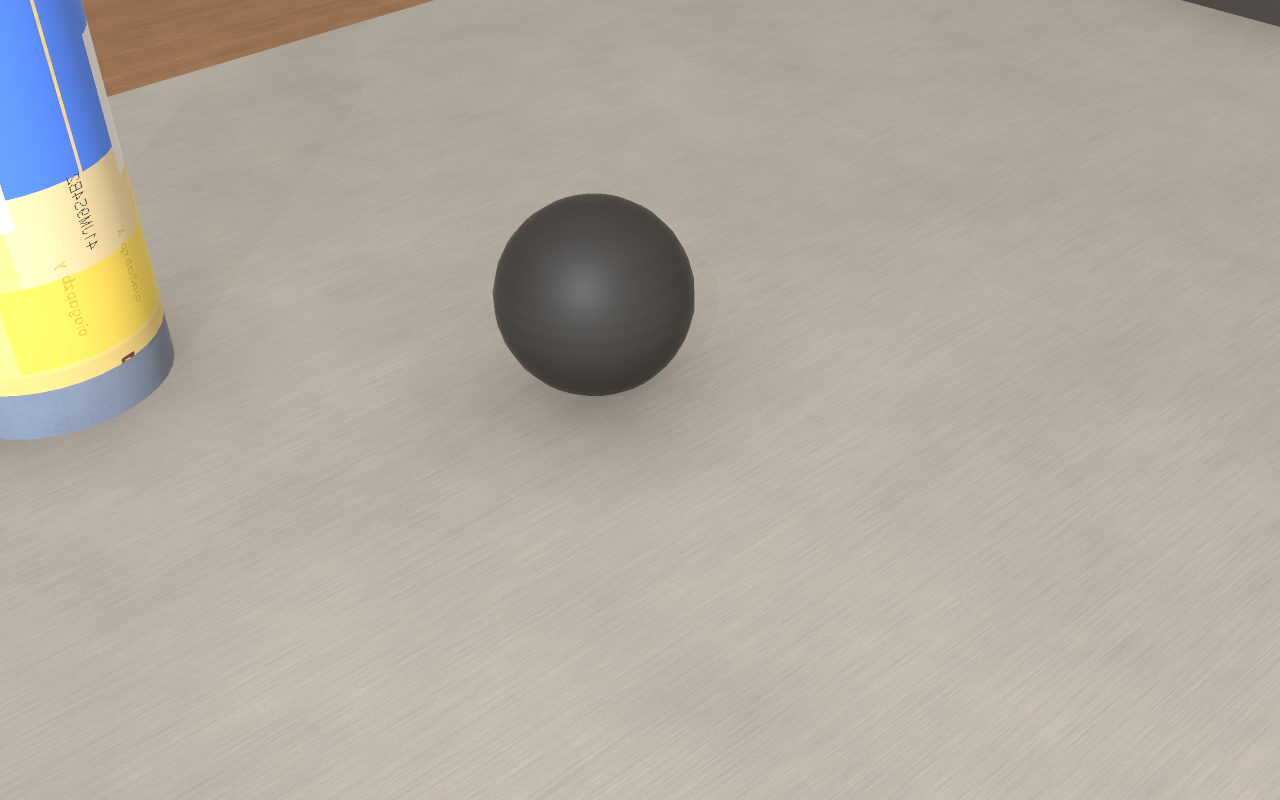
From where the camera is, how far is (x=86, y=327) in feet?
1.268

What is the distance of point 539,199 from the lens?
1.665 ft

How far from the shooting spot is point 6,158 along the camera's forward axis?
1.158 ft

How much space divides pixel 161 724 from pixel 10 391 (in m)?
0.128

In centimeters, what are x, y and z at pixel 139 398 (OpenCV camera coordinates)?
(-14.6, 0.0, 40.9)

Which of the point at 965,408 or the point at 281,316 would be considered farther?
the point at 281,316

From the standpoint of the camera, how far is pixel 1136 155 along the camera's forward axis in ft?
1.709

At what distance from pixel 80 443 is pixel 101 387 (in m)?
0.017

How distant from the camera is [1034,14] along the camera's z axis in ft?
2.106

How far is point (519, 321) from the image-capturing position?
0.377 metres

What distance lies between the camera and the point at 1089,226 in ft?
1.568

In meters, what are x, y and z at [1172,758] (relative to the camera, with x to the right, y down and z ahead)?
(0.110, 0.074, 0.292)

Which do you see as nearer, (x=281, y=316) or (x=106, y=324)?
(x=106, y=324)

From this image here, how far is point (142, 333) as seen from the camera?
1.328ft

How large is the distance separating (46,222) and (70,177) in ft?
0.044

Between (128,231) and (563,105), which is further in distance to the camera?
(563,105)

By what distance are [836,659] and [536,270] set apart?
0.129 metres

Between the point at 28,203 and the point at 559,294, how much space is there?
0.453 feet

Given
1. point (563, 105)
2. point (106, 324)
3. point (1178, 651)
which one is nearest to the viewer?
point (1178, 651)

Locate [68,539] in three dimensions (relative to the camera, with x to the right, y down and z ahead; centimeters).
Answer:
(-14.7, 3.6, 36.1)

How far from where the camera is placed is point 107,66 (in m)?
2.429

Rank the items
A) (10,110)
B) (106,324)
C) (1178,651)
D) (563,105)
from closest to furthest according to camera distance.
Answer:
(1178,651)
(10,110)
(106,324)
(563,105)

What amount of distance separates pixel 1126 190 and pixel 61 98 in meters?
0.349
